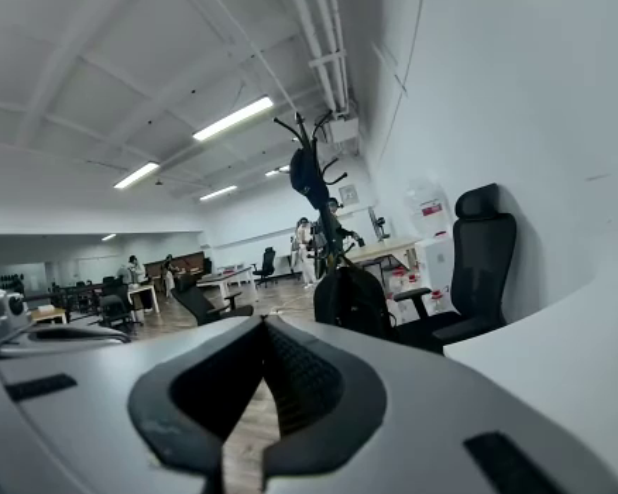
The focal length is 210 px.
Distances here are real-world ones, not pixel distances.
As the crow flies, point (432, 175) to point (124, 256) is 646 centimetres.
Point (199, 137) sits 239 centimetres from the camera.
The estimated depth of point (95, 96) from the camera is 152 centimetres.
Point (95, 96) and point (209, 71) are 169 centimetres apart.
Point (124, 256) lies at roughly 433 centimetres from the camera.
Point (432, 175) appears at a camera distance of 170 centimetres.
